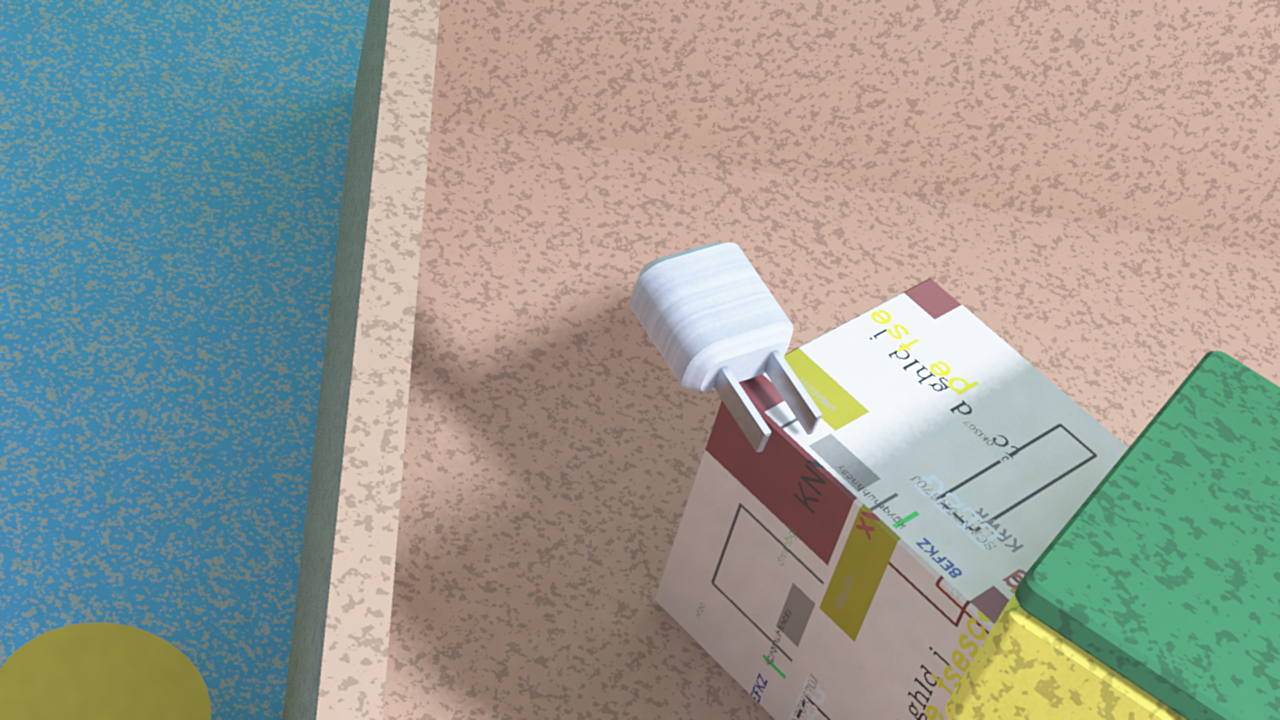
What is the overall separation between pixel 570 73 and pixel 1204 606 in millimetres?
287

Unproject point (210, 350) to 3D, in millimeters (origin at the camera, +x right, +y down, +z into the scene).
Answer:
(-103, -2, 616)

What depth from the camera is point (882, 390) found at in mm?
544

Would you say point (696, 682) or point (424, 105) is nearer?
point (424, 105)

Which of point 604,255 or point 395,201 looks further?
point 604,255

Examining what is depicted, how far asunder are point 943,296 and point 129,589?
190 millimetres

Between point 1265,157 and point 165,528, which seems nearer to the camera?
point 165,528

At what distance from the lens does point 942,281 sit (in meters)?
0.686

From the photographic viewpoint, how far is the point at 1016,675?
43.8cm

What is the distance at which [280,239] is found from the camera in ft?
2.125

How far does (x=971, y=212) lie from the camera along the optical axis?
70.9 cm

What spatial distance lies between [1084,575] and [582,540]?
0.590 ft

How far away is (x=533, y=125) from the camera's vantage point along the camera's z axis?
0.690 meters

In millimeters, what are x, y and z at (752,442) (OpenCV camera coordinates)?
(23, 17, 520)

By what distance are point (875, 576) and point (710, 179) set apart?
19.8 cm

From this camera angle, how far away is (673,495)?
0.610 metres

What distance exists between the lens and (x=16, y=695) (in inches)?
19.46
